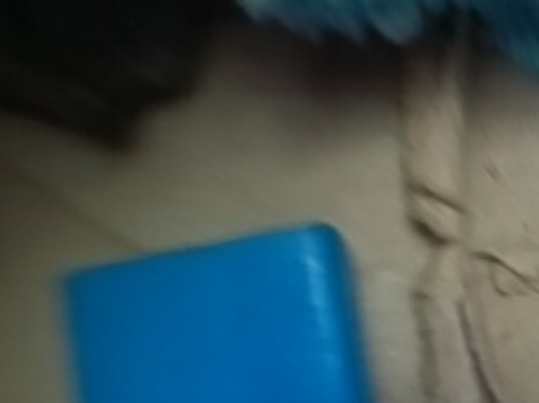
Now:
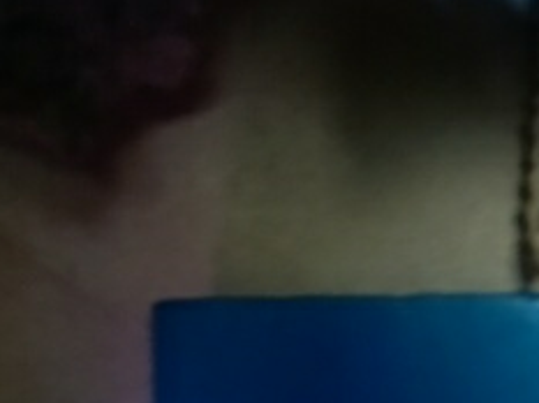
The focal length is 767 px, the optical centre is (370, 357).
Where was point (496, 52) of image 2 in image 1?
[383, 55]
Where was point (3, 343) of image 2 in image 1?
[60, 265]
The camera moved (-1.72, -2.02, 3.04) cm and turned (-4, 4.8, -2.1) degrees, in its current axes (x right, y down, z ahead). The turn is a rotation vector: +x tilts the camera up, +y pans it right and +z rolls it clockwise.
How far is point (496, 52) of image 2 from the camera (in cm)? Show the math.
Match in image 1: (383, 55)
Lens distortion: small
Corrected for the turn = (383, 55) rotated by (4, -4.8, 2.1) degrees = (331, -10)
Shift in x = 331 - 496 = -165 px
Pixels from centre = 331 - 370 = -39 px
Depth = (focal length × move right - pixels from centre × move ahead) / shift = (767 × (-1.72) - (-39) × 3.04) / (-165) = (-1319.24 - (-118.56)) / (-165) = -1200.68 / (-165) = 7.3 cm
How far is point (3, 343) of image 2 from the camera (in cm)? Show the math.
Match in image 1: (60, 265)
Lens distortion: too large to triangulate
Depth ≈ 6.9 cm
